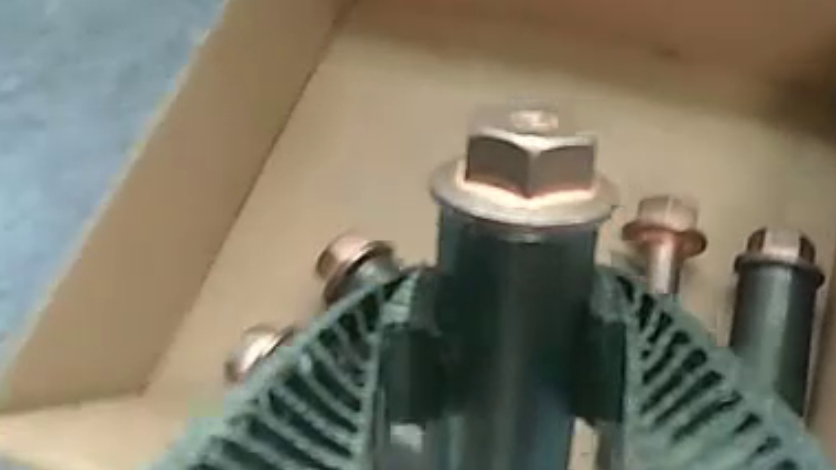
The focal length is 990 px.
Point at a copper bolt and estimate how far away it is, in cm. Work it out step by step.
Location: (665, 237)
Endpoints: (632, 221), (689, 258)
Span in the image = √((689 - 632)² + (258 - 221)²) = 68 px
True span ≈ 1.6 cm
Distance from the camera = focal length · true span / span in the image = 990 · 1.6 / 68 = 23.3 cm
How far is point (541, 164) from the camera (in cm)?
10.8
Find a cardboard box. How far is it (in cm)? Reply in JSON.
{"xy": [733, 60], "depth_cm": 26.7}
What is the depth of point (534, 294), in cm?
10.9
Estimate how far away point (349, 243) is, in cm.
22.9
